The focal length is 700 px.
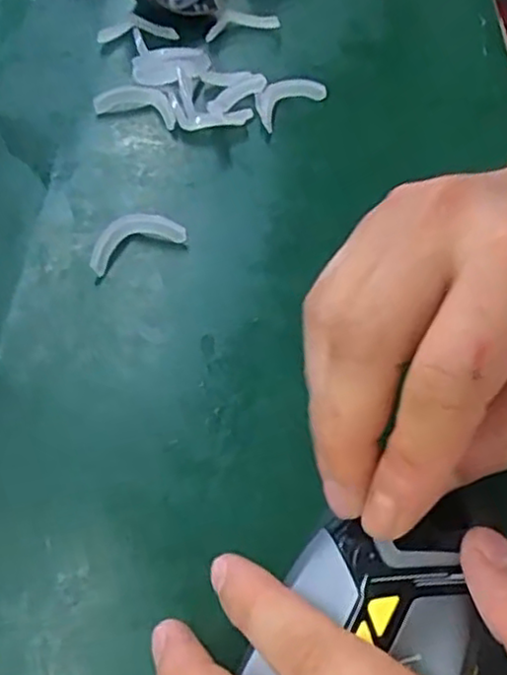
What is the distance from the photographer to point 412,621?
19.6cm

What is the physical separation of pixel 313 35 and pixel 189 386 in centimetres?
26.3

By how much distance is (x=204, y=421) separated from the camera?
0.278 meters

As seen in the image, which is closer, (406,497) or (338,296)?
(406,497)

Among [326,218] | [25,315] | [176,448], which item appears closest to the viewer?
[176,448]

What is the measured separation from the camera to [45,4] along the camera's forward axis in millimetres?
458

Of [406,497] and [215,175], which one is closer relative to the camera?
[406,497]

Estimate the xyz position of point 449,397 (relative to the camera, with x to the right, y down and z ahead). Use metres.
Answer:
(0.052, 0.016, 0.185)

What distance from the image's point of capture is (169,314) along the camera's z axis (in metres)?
0.309

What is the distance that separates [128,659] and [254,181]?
234 mm

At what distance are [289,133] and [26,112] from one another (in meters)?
0.143

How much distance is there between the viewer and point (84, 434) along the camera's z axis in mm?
273

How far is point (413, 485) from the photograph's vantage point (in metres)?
0.195

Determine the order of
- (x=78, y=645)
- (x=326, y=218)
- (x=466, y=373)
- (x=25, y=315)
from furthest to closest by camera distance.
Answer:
(x=326, y=218) > (x=25, y=315) > (x=78, y=645) > (x=466, y=373)

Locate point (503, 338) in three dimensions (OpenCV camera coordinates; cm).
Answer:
(6.7, 0.0, 18.7)

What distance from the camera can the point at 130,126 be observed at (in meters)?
0.381

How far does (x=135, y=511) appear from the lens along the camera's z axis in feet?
0.829

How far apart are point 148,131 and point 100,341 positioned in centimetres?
13.7

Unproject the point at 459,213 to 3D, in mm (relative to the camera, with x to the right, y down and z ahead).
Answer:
(61, -37, 208)

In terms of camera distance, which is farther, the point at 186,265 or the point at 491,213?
the point at 186,265

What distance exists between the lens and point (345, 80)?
41.7 cm

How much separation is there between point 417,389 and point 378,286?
3.4cm

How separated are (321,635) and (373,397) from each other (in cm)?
6.7
